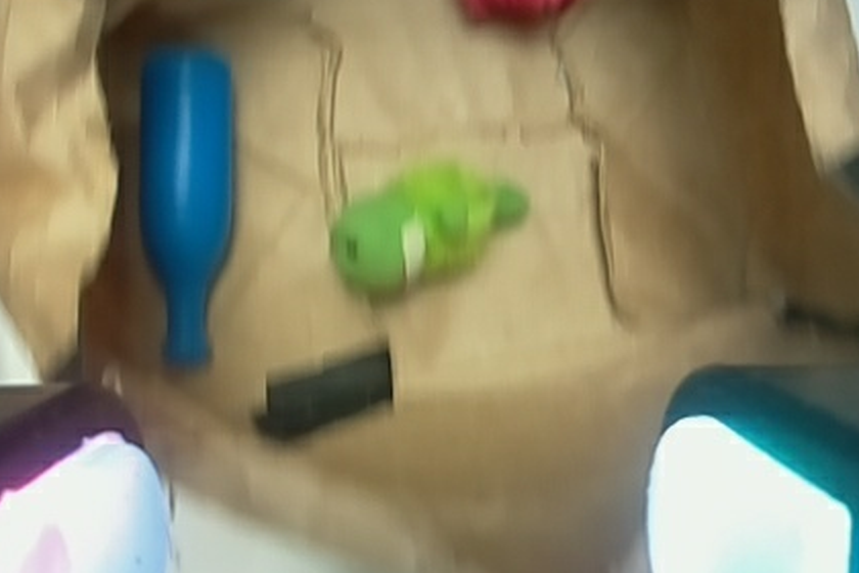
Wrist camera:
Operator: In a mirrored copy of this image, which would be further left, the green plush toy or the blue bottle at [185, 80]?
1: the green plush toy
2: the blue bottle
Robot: 1
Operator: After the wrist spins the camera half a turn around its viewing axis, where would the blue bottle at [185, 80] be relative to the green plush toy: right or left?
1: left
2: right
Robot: 2
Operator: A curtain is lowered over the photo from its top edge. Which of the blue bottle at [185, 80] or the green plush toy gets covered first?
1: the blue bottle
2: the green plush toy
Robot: 1
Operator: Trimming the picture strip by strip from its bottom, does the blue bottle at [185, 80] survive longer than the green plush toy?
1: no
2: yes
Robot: 2
